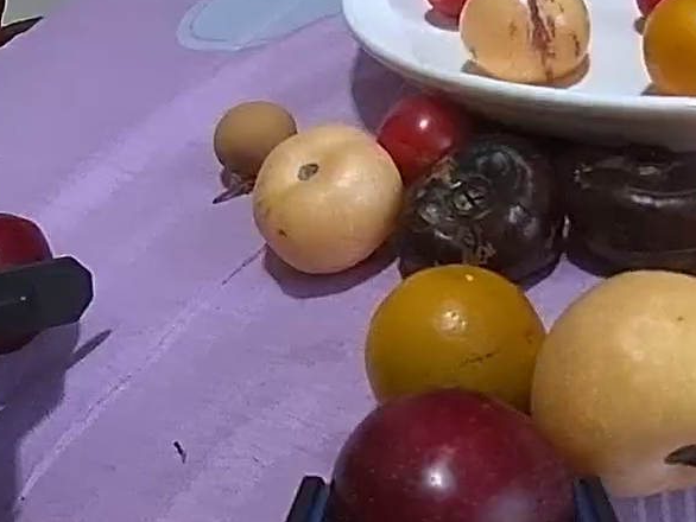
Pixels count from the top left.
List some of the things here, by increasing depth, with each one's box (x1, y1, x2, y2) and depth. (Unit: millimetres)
dark brown water chestnut: [398, 133, 564, 282]; 183 mm
small brown longan: [213, 101, 297, 182]; 239 mm

